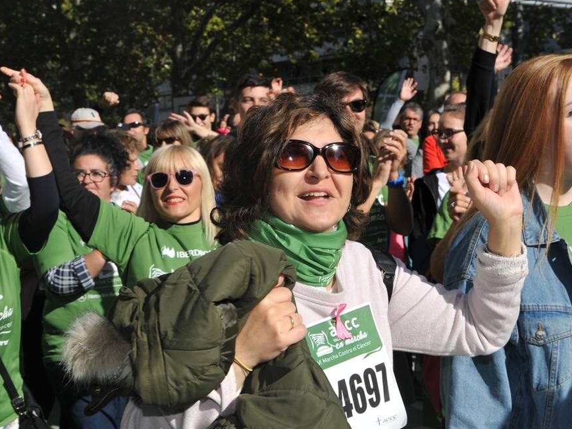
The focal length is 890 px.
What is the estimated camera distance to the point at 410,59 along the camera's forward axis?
23420 millimetres

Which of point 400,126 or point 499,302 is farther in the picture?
point 400,126

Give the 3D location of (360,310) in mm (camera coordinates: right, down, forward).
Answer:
(173, 225, 2057)

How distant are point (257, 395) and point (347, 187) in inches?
24.7

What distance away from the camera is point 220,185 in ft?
7.35

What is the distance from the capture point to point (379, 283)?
2.15 metres

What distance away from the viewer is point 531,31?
24175 millimetres

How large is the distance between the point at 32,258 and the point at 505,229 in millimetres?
2635

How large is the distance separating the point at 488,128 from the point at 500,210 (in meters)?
0.68

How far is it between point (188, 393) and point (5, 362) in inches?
87.2

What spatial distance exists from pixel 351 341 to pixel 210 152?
10.8ft

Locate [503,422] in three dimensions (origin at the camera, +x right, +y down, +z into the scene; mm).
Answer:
(578, 553, 2323)

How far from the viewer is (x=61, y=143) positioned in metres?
3.66

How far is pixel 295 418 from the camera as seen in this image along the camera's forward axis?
1590 mm

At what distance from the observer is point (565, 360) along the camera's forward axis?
2.36 meters

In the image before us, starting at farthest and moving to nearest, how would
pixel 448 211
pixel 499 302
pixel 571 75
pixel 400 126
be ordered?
pixel 400 126 → pixel 448 211 → pixel 571 75 → pixel 499 302

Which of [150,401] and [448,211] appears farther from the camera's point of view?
[448,211]

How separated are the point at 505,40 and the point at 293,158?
89.5 ft

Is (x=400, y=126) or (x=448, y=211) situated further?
(x=400, y=126)

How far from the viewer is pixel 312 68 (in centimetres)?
3050

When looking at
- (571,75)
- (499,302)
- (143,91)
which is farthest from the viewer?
(143,91)

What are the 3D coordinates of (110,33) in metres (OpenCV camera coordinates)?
(-4.84, -5.01, 24.97)

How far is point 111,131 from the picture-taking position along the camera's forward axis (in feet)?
18.6
